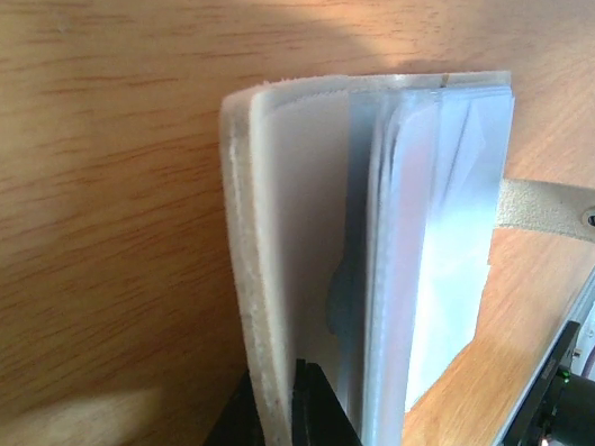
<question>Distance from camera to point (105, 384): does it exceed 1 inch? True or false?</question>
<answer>True</answer>
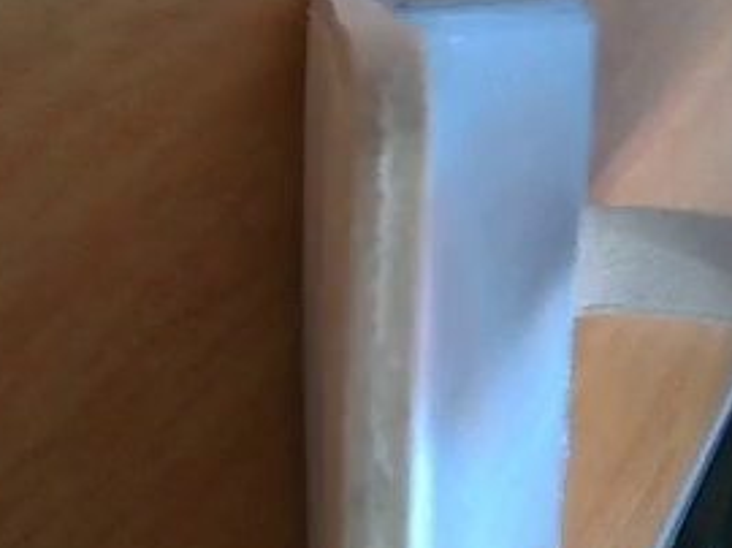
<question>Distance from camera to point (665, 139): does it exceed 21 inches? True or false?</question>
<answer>False</answer>
